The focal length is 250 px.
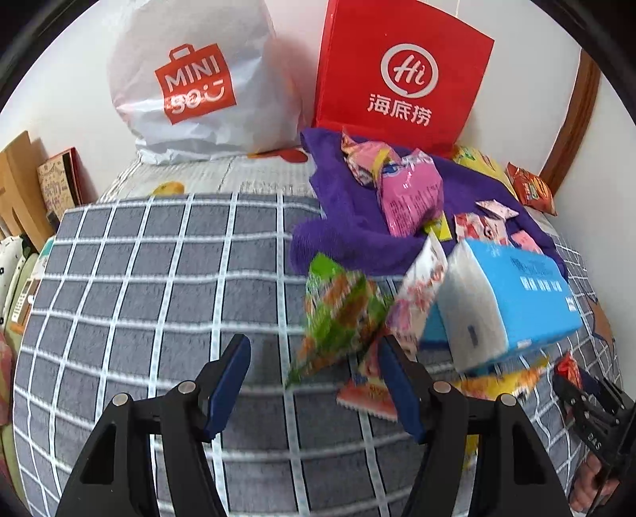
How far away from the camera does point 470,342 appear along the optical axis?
0.139 metres

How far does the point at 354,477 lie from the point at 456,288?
145 millimetres

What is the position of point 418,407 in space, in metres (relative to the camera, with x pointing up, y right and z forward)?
(-0.042, 0.034, 0.066)

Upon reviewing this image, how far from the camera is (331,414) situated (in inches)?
4.86

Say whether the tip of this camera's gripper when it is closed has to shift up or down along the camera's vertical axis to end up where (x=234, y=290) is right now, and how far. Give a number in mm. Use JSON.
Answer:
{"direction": "up", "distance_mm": 26}

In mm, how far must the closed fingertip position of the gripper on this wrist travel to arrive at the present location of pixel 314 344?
17

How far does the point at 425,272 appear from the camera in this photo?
0.483 ft

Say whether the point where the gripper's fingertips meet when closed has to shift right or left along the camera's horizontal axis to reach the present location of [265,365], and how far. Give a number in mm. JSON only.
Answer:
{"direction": "left", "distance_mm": 29}

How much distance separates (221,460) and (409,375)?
0.347ft

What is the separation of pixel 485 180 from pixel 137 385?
51.3cm

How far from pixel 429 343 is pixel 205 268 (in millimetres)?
174

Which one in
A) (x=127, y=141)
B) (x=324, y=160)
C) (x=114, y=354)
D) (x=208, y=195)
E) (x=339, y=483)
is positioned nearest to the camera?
(x=339, y=483)

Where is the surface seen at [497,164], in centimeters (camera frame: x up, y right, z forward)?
(24.5, 40.2, 38.0)

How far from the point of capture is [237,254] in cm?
18.0

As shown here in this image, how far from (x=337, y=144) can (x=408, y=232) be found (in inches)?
5.86

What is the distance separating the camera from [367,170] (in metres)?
0.229

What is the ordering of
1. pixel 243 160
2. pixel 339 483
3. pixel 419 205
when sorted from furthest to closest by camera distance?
pixel 243 160 > pixel 419 205 > pixel 339 483

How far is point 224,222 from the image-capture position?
0.645ft

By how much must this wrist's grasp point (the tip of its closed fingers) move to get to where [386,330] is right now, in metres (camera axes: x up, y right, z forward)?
(0.004, 0.042, 0.004)

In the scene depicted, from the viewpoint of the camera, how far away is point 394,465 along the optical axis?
0.104 metres

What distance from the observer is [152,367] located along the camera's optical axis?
4.75 inches

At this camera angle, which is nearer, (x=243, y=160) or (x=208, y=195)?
(x=208, y=195)

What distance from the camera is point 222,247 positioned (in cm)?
18.3

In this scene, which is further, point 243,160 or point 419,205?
point 243,160

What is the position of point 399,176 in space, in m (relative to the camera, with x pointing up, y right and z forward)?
(0.086, 0.073, 0.189)

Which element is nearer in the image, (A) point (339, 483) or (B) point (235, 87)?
(A) point (339, 483)

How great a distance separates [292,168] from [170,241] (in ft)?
0.564
